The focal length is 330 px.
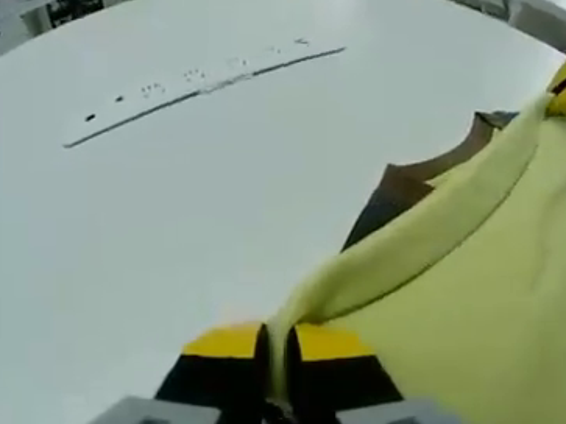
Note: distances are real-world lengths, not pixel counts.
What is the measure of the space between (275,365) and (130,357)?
0.067 meters

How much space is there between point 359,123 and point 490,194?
0.105 meters

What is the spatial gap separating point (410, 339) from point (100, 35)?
1.894 ft

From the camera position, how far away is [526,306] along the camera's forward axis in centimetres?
11.8

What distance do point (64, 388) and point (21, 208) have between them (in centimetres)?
14.3

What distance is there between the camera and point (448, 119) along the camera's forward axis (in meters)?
0.230

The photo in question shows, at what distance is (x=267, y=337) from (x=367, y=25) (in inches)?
15.82

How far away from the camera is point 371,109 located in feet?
0.780

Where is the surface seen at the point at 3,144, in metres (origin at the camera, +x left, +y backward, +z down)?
(0.285, -0.241, -0.063)

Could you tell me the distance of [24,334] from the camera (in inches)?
4.99

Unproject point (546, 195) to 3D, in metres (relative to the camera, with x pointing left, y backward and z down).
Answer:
(-0.170, -0.162, -0.007)

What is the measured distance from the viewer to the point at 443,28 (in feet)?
1.251

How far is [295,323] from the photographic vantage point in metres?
0.122

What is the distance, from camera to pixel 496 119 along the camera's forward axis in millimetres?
222

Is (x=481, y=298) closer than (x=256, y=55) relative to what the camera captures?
Yes

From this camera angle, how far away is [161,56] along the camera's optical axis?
32.5cm

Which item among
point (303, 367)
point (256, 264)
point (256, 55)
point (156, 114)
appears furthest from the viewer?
point (256, 55)

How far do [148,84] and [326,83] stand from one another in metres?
0.168

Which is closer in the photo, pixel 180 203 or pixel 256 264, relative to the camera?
pixel 256 264

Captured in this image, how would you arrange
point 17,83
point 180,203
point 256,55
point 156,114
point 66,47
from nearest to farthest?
point 180,203 < point 156,114 < point 256,55 < point 17,83 < point 66,47

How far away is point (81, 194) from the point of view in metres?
0.191

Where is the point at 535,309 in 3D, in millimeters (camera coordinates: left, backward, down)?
(-118, -116, 48)
